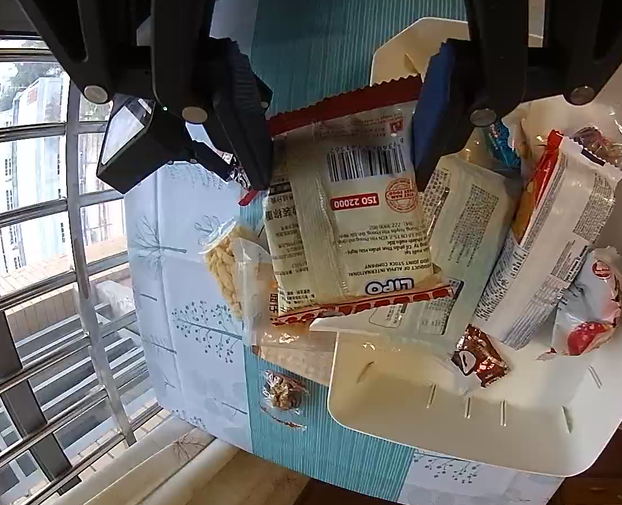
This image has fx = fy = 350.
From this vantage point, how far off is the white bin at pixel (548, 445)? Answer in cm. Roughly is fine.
Looking through the camera, the white bin at pixel (548, 445) is about 22 cm away.

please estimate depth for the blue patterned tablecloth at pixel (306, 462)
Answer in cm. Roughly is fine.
The blue patterned tablecloth at pixel (306, 462) appears at a camera distance of 42 cm.

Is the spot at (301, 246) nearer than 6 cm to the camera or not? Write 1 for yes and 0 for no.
0

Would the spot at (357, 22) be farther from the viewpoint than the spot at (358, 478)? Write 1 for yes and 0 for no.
0

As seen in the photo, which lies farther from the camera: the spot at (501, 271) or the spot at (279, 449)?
Given the spot at (501, 271) and the spot at (279, 449), the farther one from the lens is the spot at (279, 449).

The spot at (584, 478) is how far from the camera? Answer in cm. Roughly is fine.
Relative to the camera, the spot at (584, 478) sits at a depth of 73 cm.

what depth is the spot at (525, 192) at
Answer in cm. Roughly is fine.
The range from the camera to the spot at (525, 192) is 21 cm.

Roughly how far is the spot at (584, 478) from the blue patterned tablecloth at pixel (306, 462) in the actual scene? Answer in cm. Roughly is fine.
The segment joining the spot at (584, 478) and the blue patterned tablecloth at pixel (306, 462) has a length of 114 cm.

